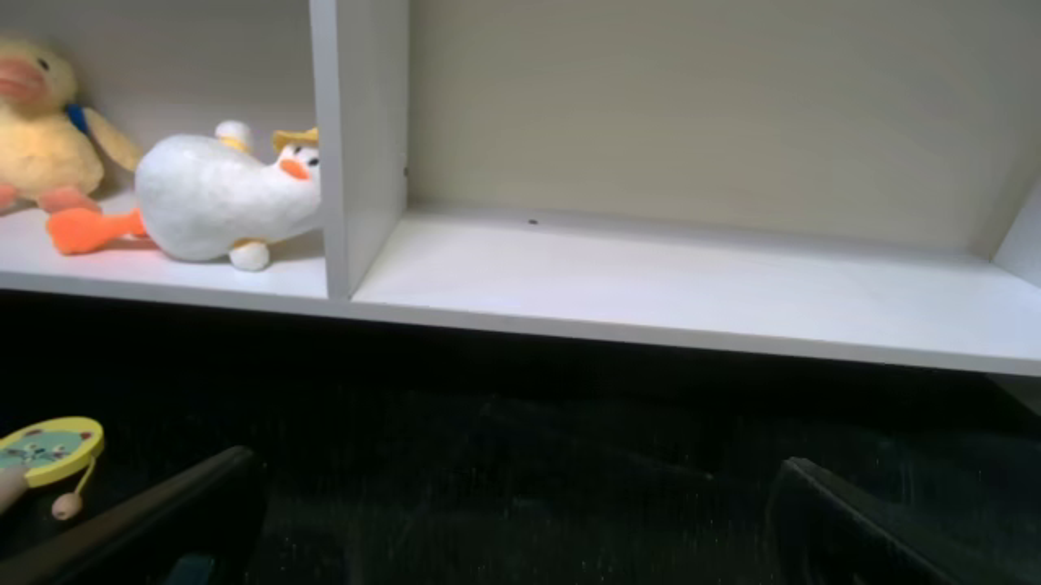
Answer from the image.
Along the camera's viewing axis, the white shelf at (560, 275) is 36 centimeters out.
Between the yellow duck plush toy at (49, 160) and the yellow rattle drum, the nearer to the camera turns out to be the yellow rattle drum.
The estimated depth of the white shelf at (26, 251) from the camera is 32 centimeters.
